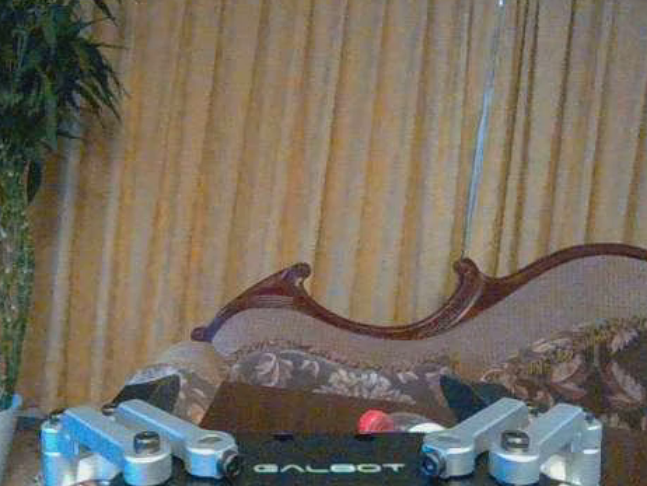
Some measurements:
the point at [125, 329] camera depth ... 2.34 meters.
the point at [31, 128] distance from lens ... 1.66 meters.
front-most of the point at [196, 154], the point at [499, 300] ... The point at [499, 300].
the point at [304, 234] depth ... 2.36 meters.
